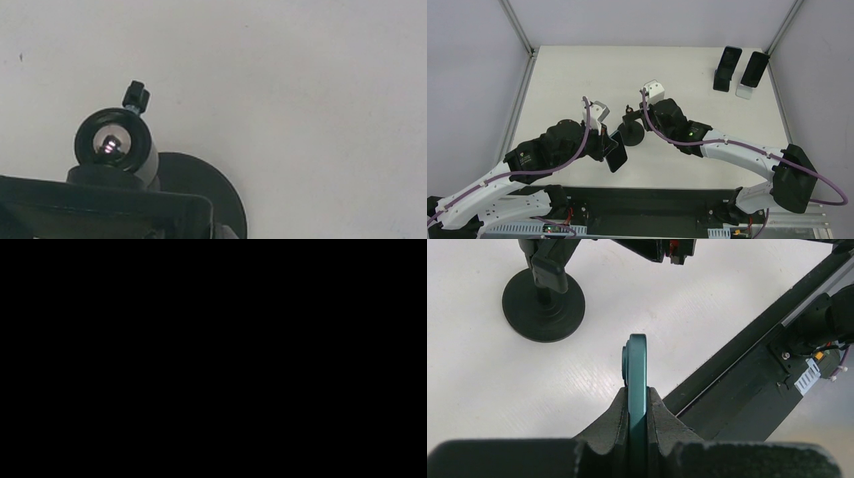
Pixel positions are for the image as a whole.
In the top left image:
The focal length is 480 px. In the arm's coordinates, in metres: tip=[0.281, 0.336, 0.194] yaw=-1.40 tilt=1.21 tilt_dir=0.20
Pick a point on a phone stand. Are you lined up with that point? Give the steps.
Phone stand: at (94, 211)
Spot straight below the gripper: (189, 236)
Offset right in the picture ≈ -0.027 m
Offset up in the picture ≈ 0.005 m
Picture right, in the arm's axes = (cos(yaw), sin(yaw)) = (cos(-1.40), sin(-1.40)) = (0.170, -0.985)
Picture up, in the arm's axes = (-sin(yaw), cos(yaw)) = (0.985, 0.170)
Move = offset right × picture right + offset up × picture up = -0.027 × (0.170, -0.985) + 0.005 × (0.985, 0.170) = (0.000, 0.027) m
New position = tip + move = (0.281, 0.336) + (0.000, 0.027) = (0.281, 0.363) m
Length of the move = √(0.000² + 0.027²) = 0.027 m
Lined up (within 0.02 m)? 0.027 ≥ 0.02, so no
